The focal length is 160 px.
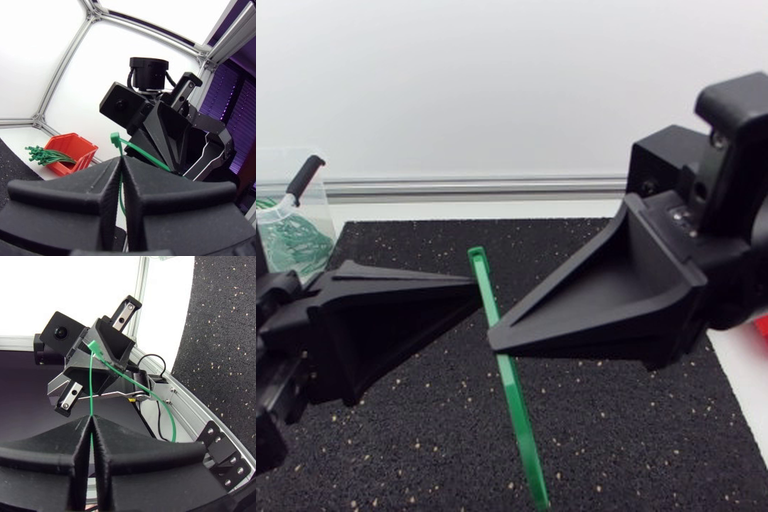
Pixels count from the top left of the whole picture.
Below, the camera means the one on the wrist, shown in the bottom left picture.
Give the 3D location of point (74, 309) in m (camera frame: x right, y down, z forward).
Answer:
(-0.233, -0.349, 0.661)

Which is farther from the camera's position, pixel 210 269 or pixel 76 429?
pixel 210 269

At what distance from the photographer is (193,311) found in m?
0.40

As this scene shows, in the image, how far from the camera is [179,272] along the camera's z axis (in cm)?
44.3

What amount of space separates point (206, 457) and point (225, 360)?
0.21m

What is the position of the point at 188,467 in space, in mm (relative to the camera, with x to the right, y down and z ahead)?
(19, 24, 41)

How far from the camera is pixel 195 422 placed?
1.235ft

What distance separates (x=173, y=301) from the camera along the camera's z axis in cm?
49.7

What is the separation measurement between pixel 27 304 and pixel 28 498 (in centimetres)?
79.0

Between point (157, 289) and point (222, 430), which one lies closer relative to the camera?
point (222, 430)

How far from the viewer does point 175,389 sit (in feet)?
1.50

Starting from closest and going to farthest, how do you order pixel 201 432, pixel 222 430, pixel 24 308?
pixel 222 430
pixel 201 432
pixel 24 308

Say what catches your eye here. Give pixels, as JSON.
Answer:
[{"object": "tie", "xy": [91, 380]}]

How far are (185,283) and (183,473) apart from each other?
1.806 feet

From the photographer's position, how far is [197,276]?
0.36 metres

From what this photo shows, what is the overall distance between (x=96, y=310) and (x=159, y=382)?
0.47 m

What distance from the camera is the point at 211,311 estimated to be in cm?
34.4

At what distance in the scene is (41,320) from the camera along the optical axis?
0.63m
